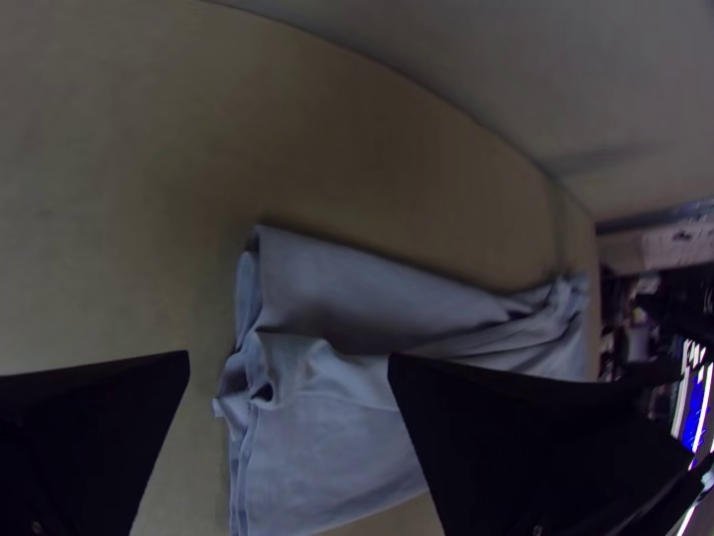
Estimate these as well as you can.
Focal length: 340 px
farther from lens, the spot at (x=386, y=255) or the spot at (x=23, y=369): spot at (x=386, y=255)
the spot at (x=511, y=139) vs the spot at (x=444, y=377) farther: spot at (x=511, y=139)
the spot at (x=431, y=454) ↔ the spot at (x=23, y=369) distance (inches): 7.6
